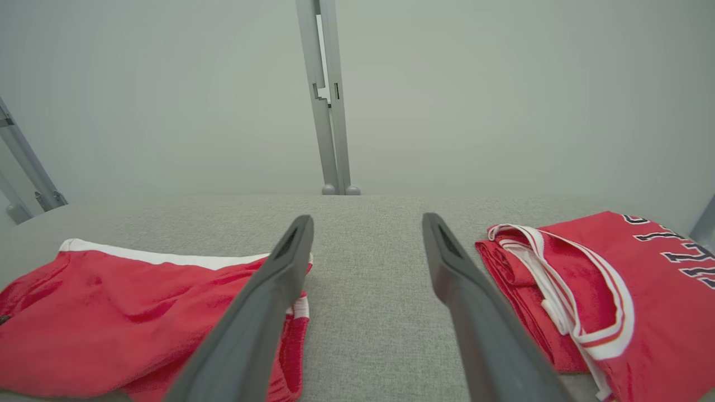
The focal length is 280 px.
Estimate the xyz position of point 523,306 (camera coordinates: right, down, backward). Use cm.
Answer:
(13.7, 8.8, -22.4)

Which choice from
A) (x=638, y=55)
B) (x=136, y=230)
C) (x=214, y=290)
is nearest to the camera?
(x=214, y=290)

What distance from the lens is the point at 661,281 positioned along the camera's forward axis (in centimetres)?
21.8

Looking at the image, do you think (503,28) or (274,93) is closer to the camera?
(503,28)

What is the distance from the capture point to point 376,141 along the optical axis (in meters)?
0.685

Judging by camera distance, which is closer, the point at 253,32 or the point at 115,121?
the point at 253,32

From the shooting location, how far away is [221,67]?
653 mm

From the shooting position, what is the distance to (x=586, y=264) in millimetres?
239

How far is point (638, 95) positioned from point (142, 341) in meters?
0.887

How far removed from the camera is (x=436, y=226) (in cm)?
9.9

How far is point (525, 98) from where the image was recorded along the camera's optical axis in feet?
1.926

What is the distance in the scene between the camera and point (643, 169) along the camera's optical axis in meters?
0.622

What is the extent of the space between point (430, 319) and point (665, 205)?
2.707ft

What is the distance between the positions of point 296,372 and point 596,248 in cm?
28.7

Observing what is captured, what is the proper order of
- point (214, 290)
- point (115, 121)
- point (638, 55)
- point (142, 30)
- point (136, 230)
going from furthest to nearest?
point (115, 121) > point (142, 30) > point (638, 55) > point (136, 230) > point (214, 290)

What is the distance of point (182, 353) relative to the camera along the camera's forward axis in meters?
0.177

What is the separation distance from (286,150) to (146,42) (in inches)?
16.39

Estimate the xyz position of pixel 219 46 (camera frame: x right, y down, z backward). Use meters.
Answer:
(-0.318, -0.357, -0.631)

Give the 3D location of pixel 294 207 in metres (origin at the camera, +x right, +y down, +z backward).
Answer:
(-0.095, 0.012, -0.421)

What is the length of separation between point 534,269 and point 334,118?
547 mm

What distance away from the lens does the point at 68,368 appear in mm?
178

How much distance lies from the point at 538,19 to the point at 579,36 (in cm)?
8.9

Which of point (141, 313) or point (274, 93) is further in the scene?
point (274, 93)
